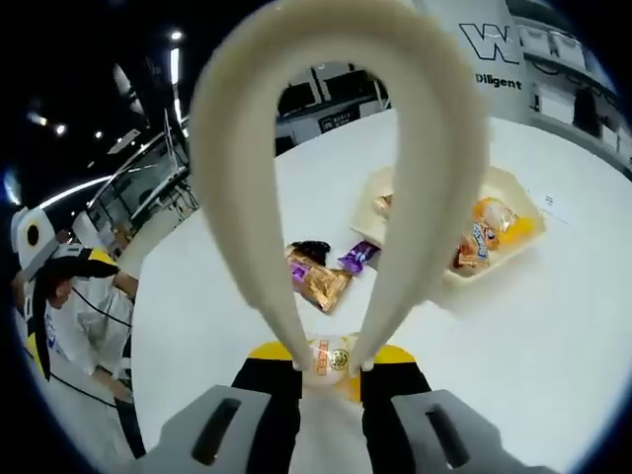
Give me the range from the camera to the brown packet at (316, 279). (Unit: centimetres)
Roughly 18.1 cm.

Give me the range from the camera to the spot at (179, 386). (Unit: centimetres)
Roughly 14.1 cm.

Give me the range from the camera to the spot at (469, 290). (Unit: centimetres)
Roughly 13.7 cm.

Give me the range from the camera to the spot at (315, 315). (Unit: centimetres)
Roughly 17.1 cm.

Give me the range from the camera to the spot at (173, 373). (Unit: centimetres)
Roughly 15.4 cm.

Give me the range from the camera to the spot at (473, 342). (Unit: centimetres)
Roughly 10.8 cm.

